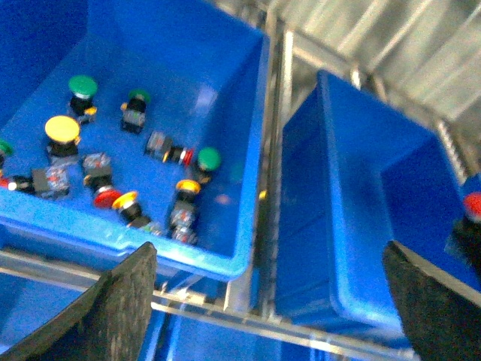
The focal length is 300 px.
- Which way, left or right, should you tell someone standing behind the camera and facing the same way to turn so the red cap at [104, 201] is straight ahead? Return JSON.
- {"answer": "left"}
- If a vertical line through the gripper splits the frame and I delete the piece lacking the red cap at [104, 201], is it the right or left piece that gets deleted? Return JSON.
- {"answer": "right"}
